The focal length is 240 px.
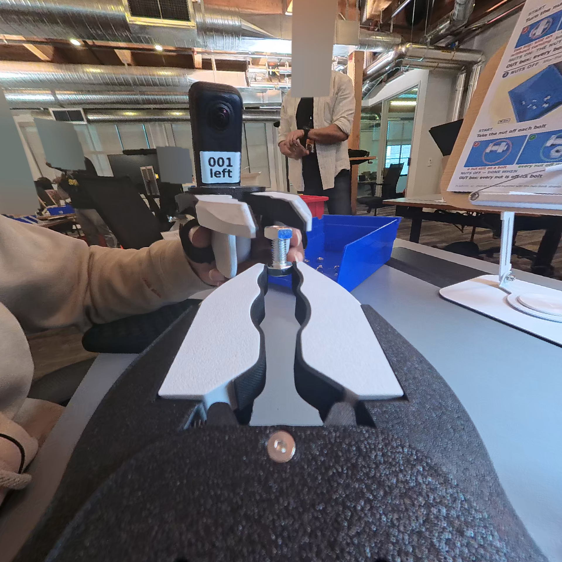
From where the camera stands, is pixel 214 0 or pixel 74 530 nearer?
pixel 74 530

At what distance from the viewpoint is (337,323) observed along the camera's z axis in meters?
0.086

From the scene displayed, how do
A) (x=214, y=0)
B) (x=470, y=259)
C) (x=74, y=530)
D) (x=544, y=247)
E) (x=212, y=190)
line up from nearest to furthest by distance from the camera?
(x=74, y=530), (x=212, y=190), (x=470, y=259), (x=544, y=247), (x=214, y=0)

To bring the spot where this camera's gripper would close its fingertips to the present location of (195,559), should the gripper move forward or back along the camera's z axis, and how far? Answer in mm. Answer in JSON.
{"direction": "back", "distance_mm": 108}

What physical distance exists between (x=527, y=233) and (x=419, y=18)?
357.3 centimetres

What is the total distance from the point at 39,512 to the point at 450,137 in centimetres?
235.5

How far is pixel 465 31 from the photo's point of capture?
3.644 metres

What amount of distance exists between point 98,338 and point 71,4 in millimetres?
3871

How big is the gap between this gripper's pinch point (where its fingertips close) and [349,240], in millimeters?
539

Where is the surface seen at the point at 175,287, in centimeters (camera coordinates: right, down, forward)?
(-14.6, 0.9, 32.6)

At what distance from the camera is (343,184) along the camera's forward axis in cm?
167.1

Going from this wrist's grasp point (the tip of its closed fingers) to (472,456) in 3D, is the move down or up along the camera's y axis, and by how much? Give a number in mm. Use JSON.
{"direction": "down", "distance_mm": 46}

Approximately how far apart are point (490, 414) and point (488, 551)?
236 millimetres

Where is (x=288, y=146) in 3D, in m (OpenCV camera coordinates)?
(0.048, -0.865, 1.516)

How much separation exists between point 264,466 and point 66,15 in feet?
13.682

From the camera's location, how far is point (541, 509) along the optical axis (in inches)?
5.78

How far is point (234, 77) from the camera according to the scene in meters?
4.743

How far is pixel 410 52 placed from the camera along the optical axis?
11.129 ft

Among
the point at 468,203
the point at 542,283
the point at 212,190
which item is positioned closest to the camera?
the point at 212,190

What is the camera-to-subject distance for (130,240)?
102.8 cm

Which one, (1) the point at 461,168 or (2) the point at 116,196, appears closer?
(1) the point at 461,168

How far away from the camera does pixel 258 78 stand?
16.017 ft

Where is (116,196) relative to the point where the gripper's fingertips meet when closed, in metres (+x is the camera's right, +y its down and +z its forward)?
(-0.763, -0.383, 0.947)

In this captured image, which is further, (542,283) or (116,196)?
(116,196)

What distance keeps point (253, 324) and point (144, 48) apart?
5.490 m

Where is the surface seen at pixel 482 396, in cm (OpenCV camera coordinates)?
(18.9, 10.8, 22.2)

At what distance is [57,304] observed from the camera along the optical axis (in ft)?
1.062
